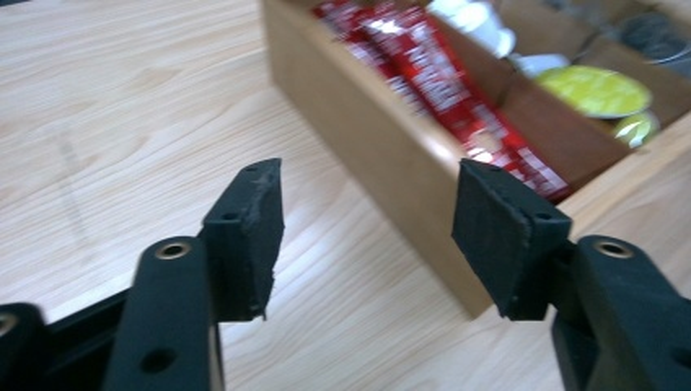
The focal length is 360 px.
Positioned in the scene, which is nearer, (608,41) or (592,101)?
(592,101)

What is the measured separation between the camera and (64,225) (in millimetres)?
203

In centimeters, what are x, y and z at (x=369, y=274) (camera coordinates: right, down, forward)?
(1.3, 4.3, 19.5)

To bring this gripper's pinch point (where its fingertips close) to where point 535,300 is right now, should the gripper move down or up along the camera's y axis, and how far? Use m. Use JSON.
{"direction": "down", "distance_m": 0.029}

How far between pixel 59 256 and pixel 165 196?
0.06m

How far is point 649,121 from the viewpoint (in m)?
0.17

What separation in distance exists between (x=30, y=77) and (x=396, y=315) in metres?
0.33

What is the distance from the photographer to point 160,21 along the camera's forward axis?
0.33m

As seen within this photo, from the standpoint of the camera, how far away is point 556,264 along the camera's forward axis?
0.249ft

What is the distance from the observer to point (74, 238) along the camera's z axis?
199 millimetres

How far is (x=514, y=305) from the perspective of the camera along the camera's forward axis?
81 mm

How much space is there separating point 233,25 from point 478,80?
9.53 inches

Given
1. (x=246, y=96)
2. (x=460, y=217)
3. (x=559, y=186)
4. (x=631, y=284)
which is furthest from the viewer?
(x=246, y=96)

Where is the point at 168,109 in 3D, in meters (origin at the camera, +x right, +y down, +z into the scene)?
(-0.132, -0.064, 0.262)

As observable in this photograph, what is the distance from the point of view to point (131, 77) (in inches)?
11.12

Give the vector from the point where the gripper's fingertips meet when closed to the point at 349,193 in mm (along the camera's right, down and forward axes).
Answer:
(-2, 3, 118)

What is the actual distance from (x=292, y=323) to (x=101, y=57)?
28.0 cm

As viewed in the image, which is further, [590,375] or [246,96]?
[246,96]

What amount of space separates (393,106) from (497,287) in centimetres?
10.3

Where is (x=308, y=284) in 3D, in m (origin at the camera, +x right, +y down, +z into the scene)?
(-0.020, 0.047, 0.190)

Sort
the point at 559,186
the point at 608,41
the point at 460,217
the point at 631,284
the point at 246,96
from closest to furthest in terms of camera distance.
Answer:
the point at 631,284
the point at 460,217
the point at 559,186
the point at 608,41
the point at 246,96

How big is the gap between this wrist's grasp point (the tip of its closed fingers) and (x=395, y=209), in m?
0.10

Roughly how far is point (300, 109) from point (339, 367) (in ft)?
0.57

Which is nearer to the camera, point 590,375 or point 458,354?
point 590,375

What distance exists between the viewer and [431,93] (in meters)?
0.18

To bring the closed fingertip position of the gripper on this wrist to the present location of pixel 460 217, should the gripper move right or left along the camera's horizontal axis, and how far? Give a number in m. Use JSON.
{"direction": "right", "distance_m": 0.030}

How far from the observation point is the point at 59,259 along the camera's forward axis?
0.628 feet
